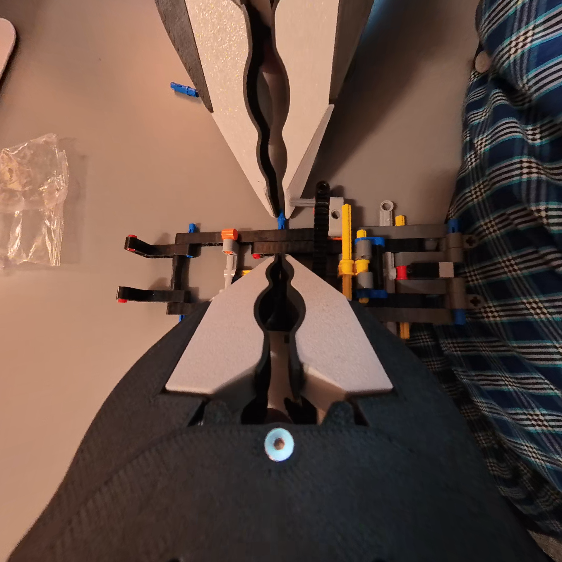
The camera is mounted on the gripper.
(1) For the spot at (305, 221) and the spot at (197, 357), whose distance to the camera is larger?
Solution: the spot at (305, 221)
(2) Estimate the distance between the camera and the spot at (191, 0). Measure in inches.
Solution: 3.8 in
(3) What distance separates the spot at (98, 177) from the camera? Measure in inches.
Solution: 7.6 in
(4) How far do you reckon the spot at (191, 0) is from the spot at (305, 221)? Measure in inches.
Solution: 4.4 in
(5) At what distance from the camera does the spot at (162, 110) appear? Measure in inches.
Solution: 7.5 in
(6) Depth-wise, the spot at (296, 430) or the spot at (101, 362): which comes first?
Solution: the spot at (296, 430)
